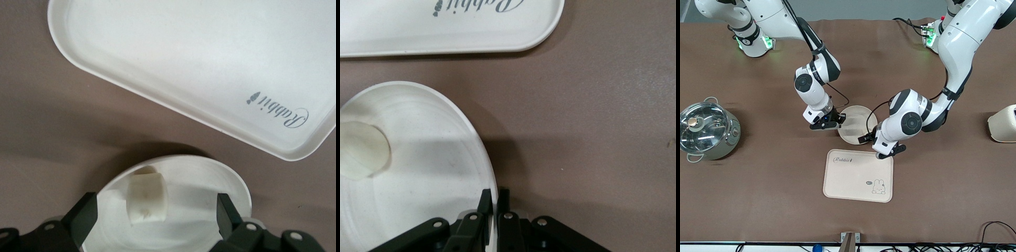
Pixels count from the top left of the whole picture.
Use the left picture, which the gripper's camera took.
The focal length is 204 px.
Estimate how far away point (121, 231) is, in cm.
23.4
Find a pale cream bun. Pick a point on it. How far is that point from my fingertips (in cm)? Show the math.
Where the fingertips would meet: pixel (157, 205), depth: about 16.4 cm
Pale cream bun: pixel (148, 198), depth: about 17.5 cm
Forward = object depth - fingertip depth = 17.5 - 16.4 = 1.1 cm
Right of the fingertips: about -0.8 cm
Down from the fingertips: about -0.2 cm
Distance = sqrt(forward^2 + right^2 + down^2) = sqrt(1.1^2 + (-0.8)^2 + (-0.2)^2) = 1.4 cm
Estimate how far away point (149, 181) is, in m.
0.188
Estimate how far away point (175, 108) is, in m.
0.190
